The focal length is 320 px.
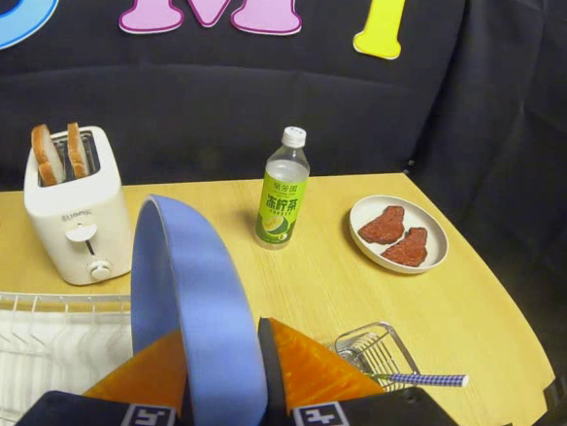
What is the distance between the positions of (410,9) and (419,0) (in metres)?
0.053

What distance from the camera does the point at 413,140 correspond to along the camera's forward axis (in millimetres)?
926

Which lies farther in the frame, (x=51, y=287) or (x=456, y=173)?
(x=456, y=173)

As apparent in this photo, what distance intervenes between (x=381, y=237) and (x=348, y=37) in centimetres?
48.0

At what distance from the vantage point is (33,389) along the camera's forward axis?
21.5cm

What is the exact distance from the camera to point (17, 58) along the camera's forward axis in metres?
0.331

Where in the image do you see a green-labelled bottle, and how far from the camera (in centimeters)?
(283, 193), 41.7 centimeters

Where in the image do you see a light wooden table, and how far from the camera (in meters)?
[326, 292], 0.446 meters

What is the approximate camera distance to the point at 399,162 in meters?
0.967

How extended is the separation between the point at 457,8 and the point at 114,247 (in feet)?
3.546

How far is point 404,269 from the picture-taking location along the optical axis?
0.481 metres

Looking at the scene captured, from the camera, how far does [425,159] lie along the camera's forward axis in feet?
3.304

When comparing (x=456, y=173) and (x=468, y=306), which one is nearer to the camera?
(x=468, y=306)

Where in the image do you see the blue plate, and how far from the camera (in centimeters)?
[195,321], 9.1 centimeters

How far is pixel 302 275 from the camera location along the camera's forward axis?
1.519 feet

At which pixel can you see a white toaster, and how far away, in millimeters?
[81,219], 291 millimeters

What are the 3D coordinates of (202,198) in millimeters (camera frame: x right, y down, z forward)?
(-143, -28, 550)

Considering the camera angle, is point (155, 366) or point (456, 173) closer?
point (155, 366)

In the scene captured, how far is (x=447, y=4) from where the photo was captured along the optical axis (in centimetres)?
61.3

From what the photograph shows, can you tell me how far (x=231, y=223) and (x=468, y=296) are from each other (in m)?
0.441

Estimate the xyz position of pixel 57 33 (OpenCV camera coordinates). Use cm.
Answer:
(-35.8, -33.8, 34.0)

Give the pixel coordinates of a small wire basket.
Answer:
(375, 348)
